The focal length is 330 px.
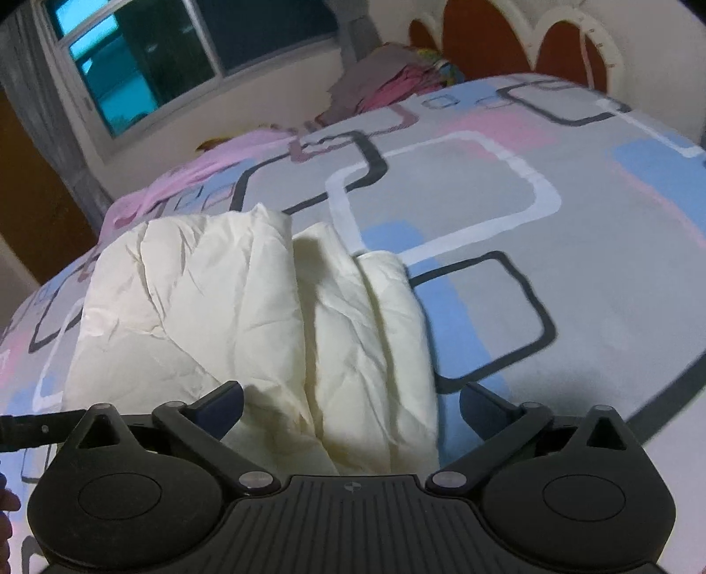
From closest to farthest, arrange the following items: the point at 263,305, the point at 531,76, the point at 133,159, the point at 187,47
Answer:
the point at 263,305
the point at 531,76
the point at 187,47
the point at 133,159

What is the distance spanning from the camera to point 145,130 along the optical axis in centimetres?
148.3

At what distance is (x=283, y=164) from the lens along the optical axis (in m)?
0.556

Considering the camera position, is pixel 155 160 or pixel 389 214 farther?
pixel 155 160

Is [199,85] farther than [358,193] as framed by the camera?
Yes

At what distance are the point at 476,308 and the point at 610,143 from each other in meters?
0.397

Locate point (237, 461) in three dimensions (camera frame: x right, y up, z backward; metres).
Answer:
(-0.025, -0.034, -0.063)

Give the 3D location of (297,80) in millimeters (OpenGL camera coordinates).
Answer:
(-327, 1307, -1569)

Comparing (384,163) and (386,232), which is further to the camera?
(384,163)

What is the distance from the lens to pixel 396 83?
1.146m

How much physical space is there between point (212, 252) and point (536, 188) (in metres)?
0.338

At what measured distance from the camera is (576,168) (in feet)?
1.061

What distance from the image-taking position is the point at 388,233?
0.332 m

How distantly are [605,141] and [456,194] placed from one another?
0.970ft

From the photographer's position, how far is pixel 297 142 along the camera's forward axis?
0.615 metres

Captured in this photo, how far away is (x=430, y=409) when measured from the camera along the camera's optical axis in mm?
188

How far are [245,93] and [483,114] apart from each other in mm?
1616

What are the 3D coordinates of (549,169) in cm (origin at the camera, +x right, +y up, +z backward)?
(24.3, 17.0, -33.3)

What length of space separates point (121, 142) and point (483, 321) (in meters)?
2.209

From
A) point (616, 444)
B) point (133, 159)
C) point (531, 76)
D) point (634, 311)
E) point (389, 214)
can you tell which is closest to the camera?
point (616, 444)

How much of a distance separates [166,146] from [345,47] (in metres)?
1.202

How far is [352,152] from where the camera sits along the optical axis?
0.499m

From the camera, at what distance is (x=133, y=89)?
1.323 metres
